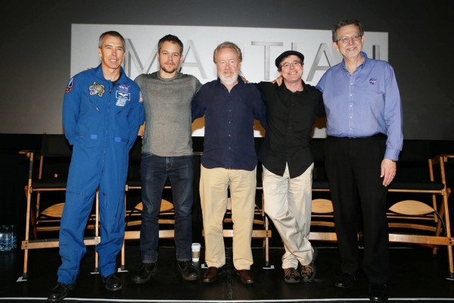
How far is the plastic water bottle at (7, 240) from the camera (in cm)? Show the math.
Edges: (7, 226), (7, 251)
True size ≈ 28.1 cm
Size in pixels = 251 - 226 = 25 px
Focal length ≈ 360 px
Depth = focal length · true size / size in pixels = 360 · 28.1 / 25 = 404.6 cm
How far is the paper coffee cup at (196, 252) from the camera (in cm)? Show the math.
Edges: (196, 242), (196, 262)
True size ≈ 19.1 cm
Size in pixels = 262 - 242 = 20 px
Depth = focal length · true size / size in pixels = 360 · 19.1 / 20 = 343.8 cm
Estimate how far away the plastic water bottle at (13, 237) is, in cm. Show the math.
Edges: (11, 224), (15, 248)
True size ≈ 28.0 cm
Size in pixels = √((15 - 11)² + (248 - 224)²) = 24 px
Depth = focal length · true size / size in pixels = 360 · 28.0 / 24 = 420.0 cm
